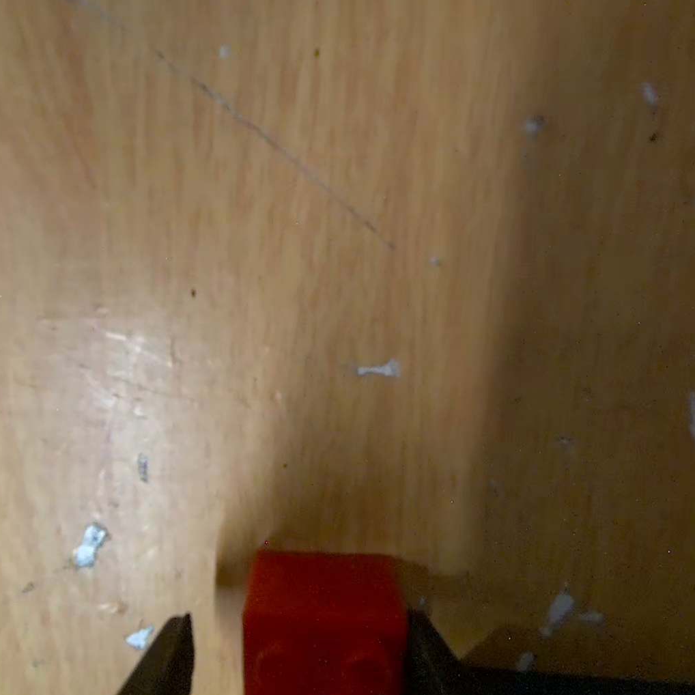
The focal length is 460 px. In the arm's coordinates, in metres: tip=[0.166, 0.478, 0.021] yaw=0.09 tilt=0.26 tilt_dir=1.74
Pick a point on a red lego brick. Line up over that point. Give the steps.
Red lego brick: pixel (322, 631)
Where the gripper would land: (286, 640)
Error right in the image ≈ 0.007 m
Error up in the image ≈ 0.006 m
Image right, in the arm's axes = (cos(yaw), sin(yaw)) = (cos(0.09), sin(0.09)) = (0.996, 0.090)
Image up, in the arm's axes = (-sin(yaw), cos(yaw)) = (-0.090, 0.996)
Move = error right × image right + error up × image up = 0.007 × (0.996, 0.090) + 0.006 × (-0.090, 0.996) = (0.006, 0.007) m
New position = tip + move = (0.166, 0.478) + (0.006, 0.007) = (0.172, 0.485) m
Length of the move = √(0.006² + 0.007²) = 0.009 m
Lined up already (within 0.02 m)? 0.009 < 0.02, so yes
